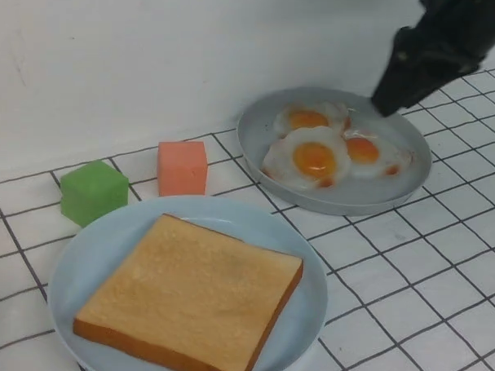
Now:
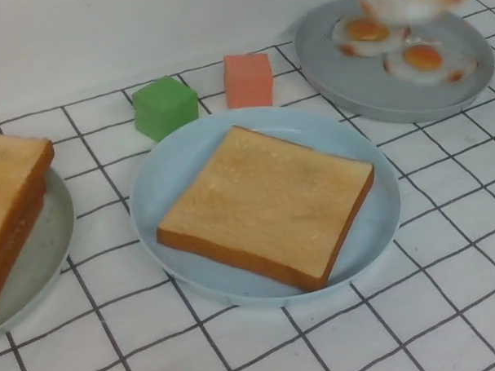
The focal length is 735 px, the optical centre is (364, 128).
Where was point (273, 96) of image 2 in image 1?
[206, 185]
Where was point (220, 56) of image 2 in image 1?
[155, 142]
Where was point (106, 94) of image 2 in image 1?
[33, 175]
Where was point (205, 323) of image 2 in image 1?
out of view
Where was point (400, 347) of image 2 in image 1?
out of view
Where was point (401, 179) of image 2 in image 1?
[330, 275]
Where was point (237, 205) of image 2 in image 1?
[161, 297]
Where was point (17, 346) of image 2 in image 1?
out of view
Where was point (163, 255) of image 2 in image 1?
[78, 348]
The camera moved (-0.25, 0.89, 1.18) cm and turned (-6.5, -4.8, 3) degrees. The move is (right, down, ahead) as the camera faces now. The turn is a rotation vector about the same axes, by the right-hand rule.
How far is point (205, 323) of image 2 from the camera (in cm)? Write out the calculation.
Same point in image 1: out of view, so can't triangulate
Estimated depth ≈ 45.4 cm
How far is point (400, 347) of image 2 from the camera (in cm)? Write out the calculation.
Same point in image 1: out of view, so can't triangulate
Estimated depth ≈ 45.8 cm
